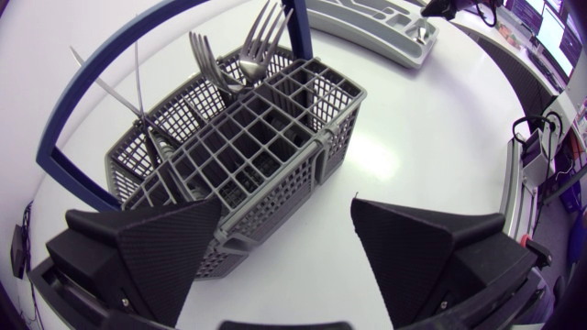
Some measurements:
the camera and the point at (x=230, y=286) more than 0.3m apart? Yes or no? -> no
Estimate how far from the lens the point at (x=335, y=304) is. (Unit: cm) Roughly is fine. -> 17cm
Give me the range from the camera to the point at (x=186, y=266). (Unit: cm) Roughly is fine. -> 7cm
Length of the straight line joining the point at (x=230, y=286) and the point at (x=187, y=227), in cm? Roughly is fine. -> 17cm
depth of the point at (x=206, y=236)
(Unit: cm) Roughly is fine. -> 9cm
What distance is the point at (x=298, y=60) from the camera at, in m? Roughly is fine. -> 0.18m
